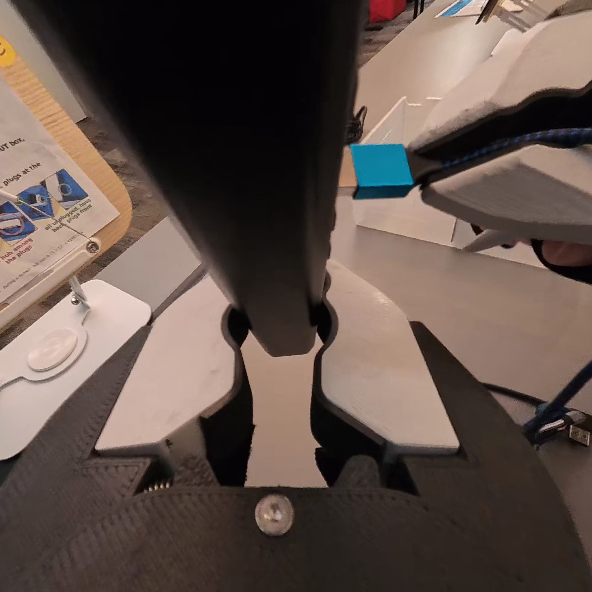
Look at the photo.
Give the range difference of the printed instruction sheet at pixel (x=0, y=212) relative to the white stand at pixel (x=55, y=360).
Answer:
-121 mm
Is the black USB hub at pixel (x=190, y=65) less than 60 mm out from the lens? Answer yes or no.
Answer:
Yes
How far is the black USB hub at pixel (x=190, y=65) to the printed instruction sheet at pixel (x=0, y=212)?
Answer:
358 mm
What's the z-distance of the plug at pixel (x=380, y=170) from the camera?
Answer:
84 mm
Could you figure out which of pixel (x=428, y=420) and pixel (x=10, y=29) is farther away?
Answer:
Pixel (x=10, y=29)
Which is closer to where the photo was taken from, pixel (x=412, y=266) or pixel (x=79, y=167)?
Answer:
Pixel (x=79, y=167)
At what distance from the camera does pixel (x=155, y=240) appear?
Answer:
549 mm
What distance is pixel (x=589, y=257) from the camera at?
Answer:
114 mm
